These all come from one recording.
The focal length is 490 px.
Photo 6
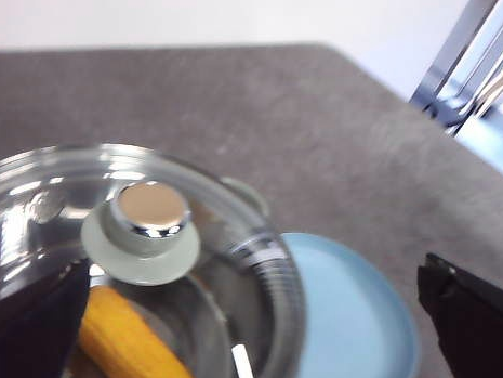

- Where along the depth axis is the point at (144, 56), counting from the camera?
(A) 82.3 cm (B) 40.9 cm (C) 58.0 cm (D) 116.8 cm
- A
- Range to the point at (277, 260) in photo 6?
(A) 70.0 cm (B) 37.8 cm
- B
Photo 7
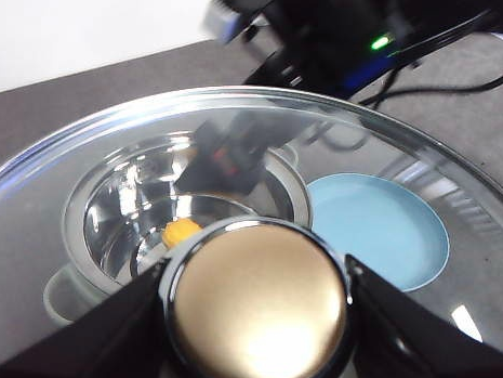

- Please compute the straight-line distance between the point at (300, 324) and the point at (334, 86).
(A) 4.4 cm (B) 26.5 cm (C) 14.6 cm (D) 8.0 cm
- B
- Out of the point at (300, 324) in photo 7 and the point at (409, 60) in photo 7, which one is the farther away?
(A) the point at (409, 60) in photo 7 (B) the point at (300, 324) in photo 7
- A
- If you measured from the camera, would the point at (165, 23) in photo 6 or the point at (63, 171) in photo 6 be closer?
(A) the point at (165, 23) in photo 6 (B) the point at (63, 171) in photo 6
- B
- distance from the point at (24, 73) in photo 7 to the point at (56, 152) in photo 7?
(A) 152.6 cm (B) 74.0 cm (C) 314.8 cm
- B
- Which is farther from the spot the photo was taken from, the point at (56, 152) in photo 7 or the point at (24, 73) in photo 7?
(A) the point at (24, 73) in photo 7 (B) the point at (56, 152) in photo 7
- A
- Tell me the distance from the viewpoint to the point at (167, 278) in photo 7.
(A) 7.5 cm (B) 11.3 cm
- B
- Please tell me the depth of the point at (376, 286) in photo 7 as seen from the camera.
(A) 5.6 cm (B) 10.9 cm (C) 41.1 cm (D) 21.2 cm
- B
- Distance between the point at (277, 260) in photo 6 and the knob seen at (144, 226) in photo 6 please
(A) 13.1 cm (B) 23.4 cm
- A
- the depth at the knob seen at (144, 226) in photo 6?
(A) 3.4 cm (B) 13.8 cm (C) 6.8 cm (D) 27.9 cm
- D
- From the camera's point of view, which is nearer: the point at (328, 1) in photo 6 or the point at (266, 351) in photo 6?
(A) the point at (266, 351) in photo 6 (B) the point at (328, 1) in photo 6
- A
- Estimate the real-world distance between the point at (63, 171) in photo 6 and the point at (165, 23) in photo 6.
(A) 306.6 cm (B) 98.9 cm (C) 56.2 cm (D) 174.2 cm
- C
